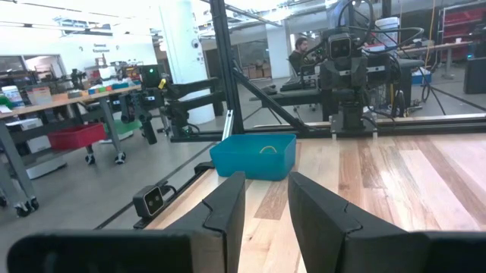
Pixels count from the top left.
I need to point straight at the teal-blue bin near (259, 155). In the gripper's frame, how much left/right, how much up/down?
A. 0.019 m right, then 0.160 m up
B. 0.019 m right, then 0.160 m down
B.

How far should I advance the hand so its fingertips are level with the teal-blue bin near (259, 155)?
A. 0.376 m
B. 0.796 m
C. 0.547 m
A.

